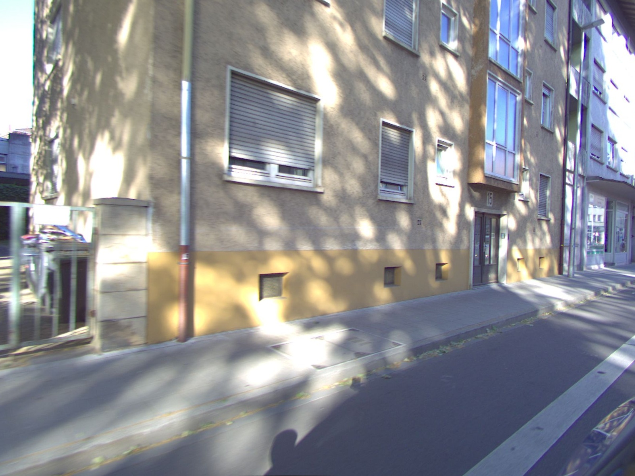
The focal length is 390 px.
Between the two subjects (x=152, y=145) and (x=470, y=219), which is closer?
(x=152, y=145)

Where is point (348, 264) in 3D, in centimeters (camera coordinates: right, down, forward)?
(54, 45, 699)

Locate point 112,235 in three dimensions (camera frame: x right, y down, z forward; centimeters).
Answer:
(-228, -2, 423)

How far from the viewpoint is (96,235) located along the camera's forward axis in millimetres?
4249

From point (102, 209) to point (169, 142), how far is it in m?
1.09

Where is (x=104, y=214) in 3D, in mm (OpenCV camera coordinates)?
(-2307, -242, 4102)

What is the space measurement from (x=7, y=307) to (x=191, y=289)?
344 centimetres

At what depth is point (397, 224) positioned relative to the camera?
7970 millimetres

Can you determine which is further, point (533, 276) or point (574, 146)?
point (574, 146)

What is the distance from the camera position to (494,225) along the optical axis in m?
12.0

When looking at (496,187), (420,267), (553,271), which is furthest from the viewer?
(553,271)

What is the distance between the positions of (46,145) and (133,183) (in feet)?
22.7

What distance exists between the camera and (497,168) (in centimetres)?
1066

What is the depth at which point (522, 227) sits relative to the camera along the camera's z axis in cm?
1248

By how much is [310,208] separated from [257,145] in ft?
4.25

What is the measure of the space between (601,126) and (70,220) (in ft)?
74.0

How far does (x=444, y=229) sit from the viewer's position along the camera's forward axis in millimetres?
9292

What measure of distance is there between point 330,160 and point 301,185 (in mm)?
809

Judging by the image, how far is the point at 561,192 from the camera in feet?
49.2

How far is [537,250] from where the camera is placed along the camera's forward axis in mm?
13546

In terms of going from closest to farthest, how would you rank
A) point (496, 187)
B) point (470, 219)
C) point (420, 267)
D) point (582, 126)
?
point (420, 267), point (470, 219), point (496, 187), point (582, 126)

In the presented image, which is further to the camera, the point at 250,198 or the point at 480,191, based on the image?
the point at 480,191

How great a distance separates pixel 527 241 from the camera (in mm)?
12877
